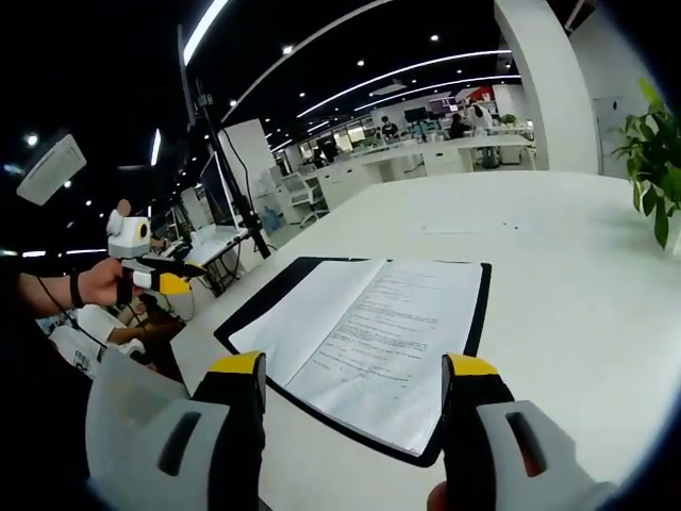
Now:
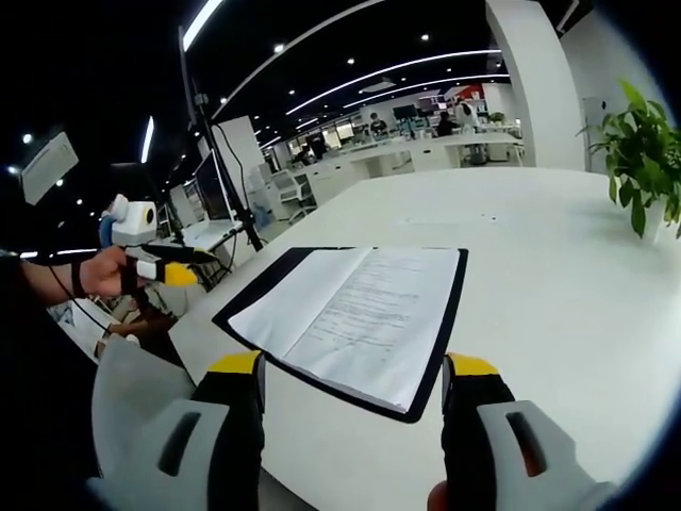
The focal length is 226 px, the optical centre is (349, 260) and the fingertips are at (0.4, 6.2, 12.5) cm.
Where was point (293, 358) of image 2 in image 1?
[296, 387]
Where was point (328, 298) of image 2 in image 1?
[336, 318]
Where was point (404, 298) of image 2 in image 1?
[422, 322]
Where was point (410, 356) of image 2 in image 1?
[427, 394]
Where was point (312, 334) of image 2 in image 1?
[317, 361]
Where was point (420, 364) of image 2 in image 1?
[437, 403]
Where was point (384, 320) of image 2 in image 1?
[399, 349]
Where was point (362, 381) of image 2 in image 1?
[372, 421]
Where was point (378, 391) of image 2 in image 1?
[390, 433]
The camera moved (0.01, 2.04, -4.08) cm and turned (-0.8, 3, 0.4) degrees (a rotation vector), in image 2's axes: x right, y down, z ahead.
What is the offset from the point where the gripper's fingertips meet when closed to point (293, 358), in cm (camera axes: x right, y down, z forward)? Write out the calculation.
In image 1: (296, 387)
Lens distortion: too large to triangulate
Estimated depth: about 28.3 cm
Right of the camera: about -7.7 cm
Down from the camera: about 13.4 cm
Offset = (right, down, depth) - fingertips = (-7.7, 13.4, 28.3) - (0.4, 6.2, 12.5) = (-8.1, 7.2, 15.8) cm
Would the fingertips close on that exact spot? no
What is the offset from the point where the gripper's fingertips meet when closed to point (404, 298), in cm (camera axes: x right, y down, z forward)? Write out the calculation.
In image 1: (422, 322)
Lens distortion: too large to triangulate
Estimated depth: about 32.4 cm
Right of the camera: about 8.3 cm
Down from the camera: about 5.6 cm
Offset = (right, down, depth) - fingertips = (8.3, 5.6, 32.4) - (0.4, 6.2, 12.5) = (7.9, -0.6, 19.9) cm
Would the fingertips close on that exact spot? no
